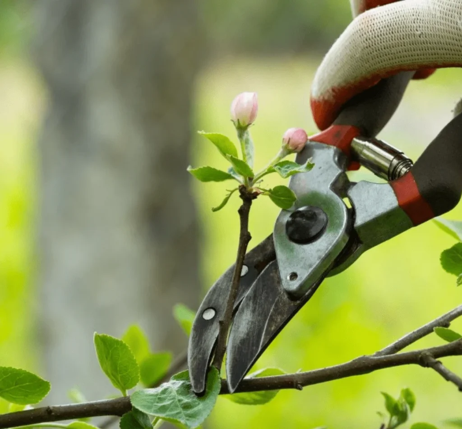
The small green leaf cluster located at <247, 168> is how far from pixel <209, 174>? (Unit: cm) Return JSON.
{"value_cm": 1.5}
What is the distance between the metal blade of shears located at <218, 308> and the thin twig located at <235, 275>, measured point to point? (Unit: cm) Return JSON.
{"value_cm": 3.9}
Guess how far the small green leaf cluster located at <247, 168> is from the lens. (Unit: cm) Return JSON.
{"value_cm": 36.1}
Work out how far pixel <333, 134> is from the pivot bolt located at <306, 225>. (Unit: cm) Return JSON.
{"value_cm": 5.4}
camera to the thin twig located at <235, 275> distance pls
(Unit: cm) Return JSON.
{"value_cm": 37.0}
Please report the distance between the lens and the metal blade of shears located at <218, 308>. (Unit: cm) Return JSON.
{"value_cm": 40.5}
Tell me which of pixel <209, 174> and pixel <333, 134> is more distant from the lens. Return JSON.
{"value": "pixel <333, 134>"}
What distance separates the pivot bolt from the camera? (Unit: cm) Return JSON.
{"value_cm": 41.5}
